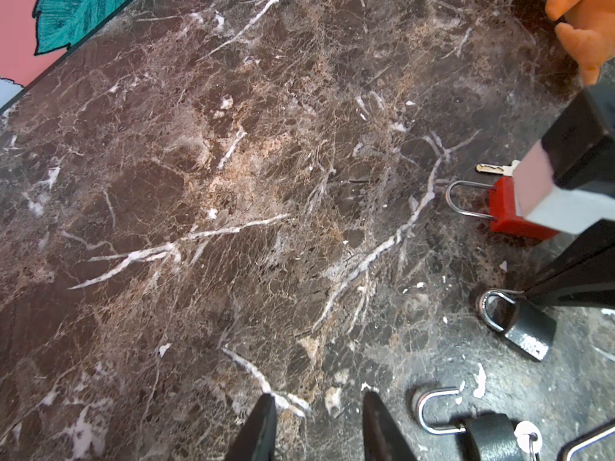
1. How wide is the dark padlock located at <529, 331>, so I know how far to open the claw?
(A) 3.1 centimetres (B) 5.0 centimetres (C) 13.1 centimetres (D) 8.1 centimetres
(A) 3.1 centimetres
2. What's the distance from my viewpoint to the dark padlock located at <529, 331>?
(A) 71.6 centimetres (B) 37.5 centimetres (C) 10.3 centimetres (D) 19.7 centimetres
(D) 19.7 centimetres
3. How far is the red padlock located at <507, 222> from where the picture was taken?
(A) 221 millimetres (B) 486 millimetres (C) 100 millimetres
(A) 221 millimetres
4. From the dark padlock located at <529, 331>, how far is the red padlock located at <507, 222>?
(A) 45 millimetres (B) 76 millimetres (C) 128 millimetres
(B) 76 millimetres
